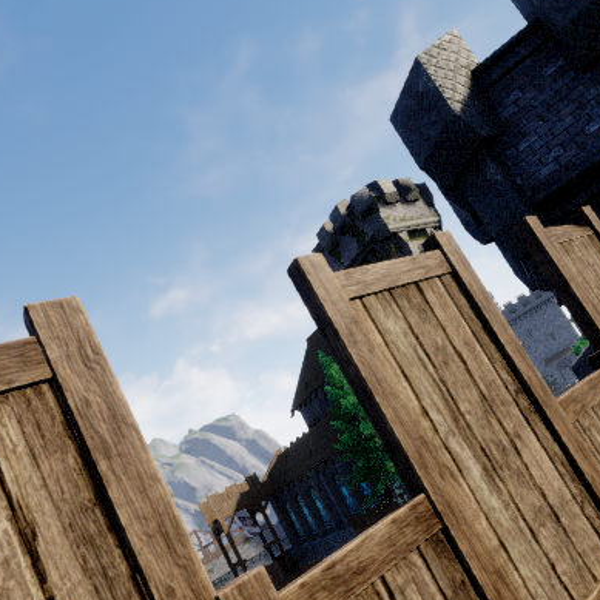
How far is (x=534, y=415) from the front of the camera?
253 cm

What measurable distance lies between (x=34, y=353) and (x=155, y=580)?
31.8 inches

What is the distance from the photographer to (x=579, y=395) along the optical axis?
9.02ft

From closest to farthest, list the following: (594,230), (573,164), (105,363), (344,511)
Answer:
(105,363) → (594,230) → (573,164) → (344,511)

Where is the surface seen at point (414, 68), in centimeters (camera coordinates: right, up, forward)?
(198, 382, 860)

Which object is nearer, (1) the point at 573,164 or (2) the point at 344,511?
(1) the point at 573,164

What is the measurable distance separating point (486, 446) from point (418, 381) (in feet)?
1.55

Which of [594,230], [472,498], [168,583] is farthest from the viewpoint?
[594,230]

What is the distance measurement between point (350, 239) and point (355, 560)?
35211mm

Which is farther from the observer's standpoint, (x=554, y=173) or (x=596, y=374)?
(x=554, y=173)

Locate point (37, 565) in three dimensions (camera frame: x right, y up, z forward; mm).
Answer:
(-715, -743, 1412)

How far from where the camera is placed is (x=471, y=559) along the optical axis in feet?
6.08

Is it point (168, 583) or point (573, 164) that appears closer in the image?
point (168, 583)

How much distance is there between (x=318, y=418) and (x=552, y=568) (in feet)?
141

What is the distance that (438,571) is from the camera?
1.82 meters

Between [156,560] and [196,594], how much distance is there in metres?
0.16

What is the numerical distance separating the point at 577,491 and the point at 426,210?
120 ft

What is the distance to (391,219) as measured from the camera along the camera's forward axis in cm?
3475

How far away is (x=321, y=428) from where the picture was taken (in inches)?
1667

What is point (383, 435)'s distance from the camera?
2.11 m

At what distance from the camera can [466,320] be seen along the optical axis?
273 cm

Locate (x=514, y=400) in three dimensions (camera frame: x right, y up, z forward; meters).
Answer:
(1.20, -0.56, 2.55)

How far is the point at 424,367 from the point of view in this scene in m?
2.39
